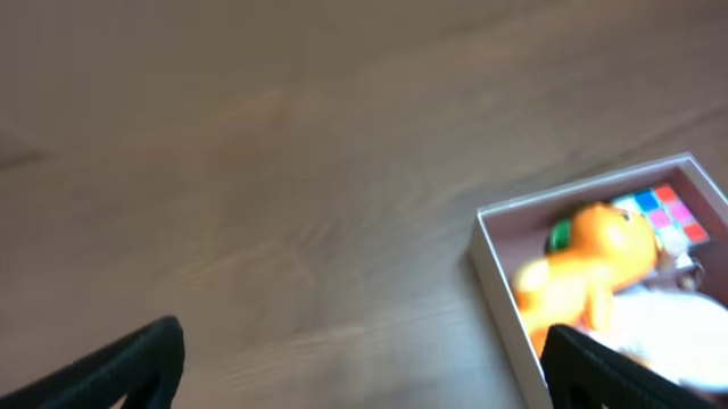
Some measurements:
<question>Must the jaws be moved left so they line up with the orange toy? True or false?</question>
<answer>False.</answer>
